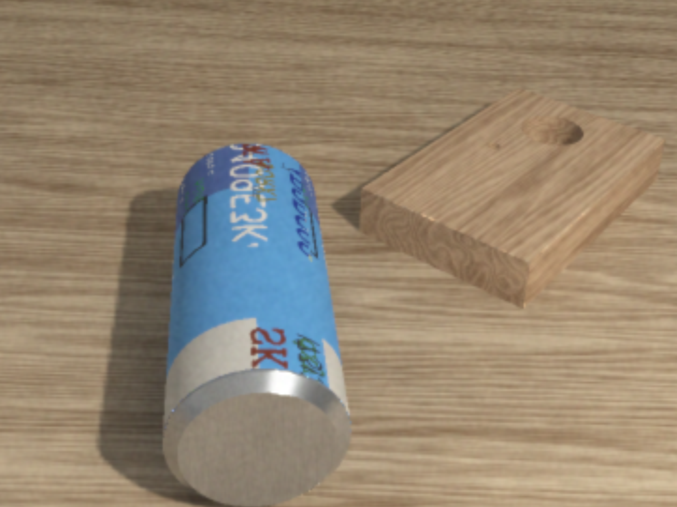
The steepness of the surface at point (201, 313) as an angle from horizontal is 36°.
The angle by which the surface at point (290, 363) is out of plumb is 70°.
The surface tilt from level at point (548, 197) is 0°.
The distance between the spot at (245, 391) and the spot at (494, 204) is 17 cm.
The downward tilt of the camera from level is 36°.
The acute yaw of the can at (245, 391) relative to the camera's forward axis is 7°.
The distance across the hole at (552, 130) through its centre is 3 cm.
